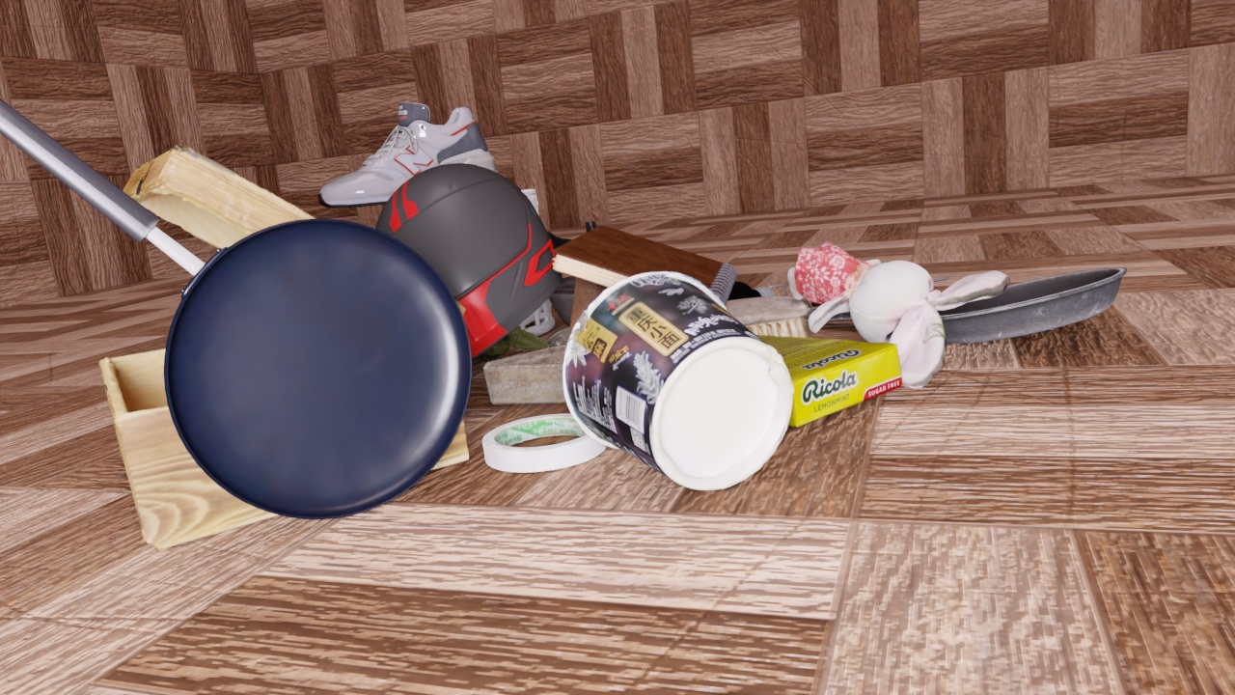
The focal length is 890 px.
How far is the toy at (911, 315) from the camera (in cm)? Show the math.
Edge pixels: (798, 254), (1005, 287)
True span across the view ≈ 19.4 cm
Span in pixels = √((1005 - 798)² + (287 - 254)²) = 210 px
Distance from the camera = focal length × true span / span in pixels = 890 × 19.4 / 210 = 82.2 cm
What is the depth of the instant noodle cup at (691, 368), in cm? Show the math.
Edge pixels: (574, 323), (784, 438)
True span across the view ≈ 16.1 cm
Span in pixels = √((784 - 574)² + (438 - 323)²) = 239 px
Distance from the camera = focal length × true span / span in pixels = 890 × 16.1 / 239 = 60.0 cm
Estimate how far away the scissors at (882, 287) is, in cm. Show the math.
Edge pixels: (835, 293), (941, 292)
True span across the view ≈ 12.3 cm
Span in pixels = √((941 - 835)² + (293 - 292)²) = 106 px
Distance from the camera = focal length × true span / span in pixels = 890 × 12.3 / 106 = 103.3 cm
